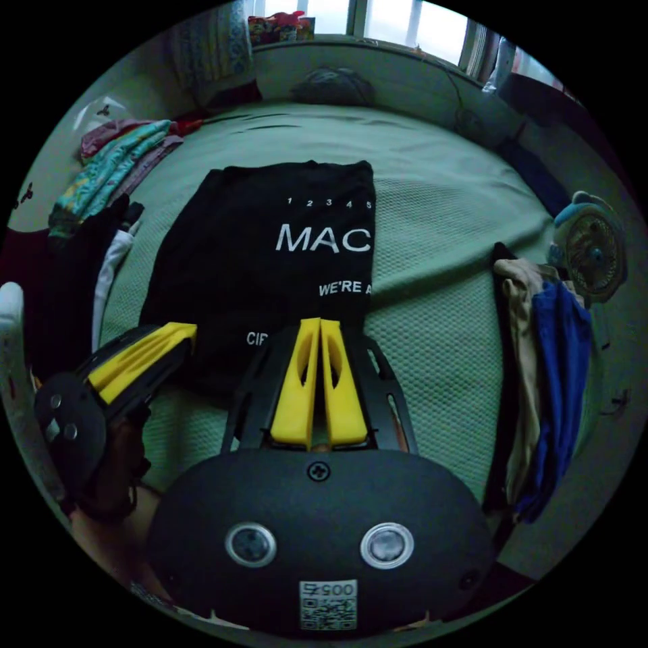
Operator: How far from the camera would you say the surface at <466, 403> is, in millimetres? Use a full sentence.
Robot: The range from the camera to the surface at <466, 403> is 164 millimetres.
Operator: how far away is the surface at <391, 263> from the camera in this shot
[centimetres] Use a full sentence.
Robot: The distance from the camera to the surface at <391, 263> is 20.5 centimetres.
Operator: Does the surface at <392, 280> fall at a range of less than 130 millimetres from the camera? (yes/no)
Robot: No
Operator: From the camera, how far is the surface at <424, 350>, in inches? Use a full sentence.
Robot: In this image, the depth of the surface at <424, 350> is roughly 7.1 inches.
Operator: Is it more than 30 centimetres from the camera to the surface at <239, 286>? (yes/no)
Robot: No
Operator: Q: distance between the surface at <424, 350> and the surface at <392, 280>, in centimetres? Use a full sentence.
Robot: Taking depth into account, the surface at <424, 350> and the surface at <392, 280> are 8.1 centimetres apart.
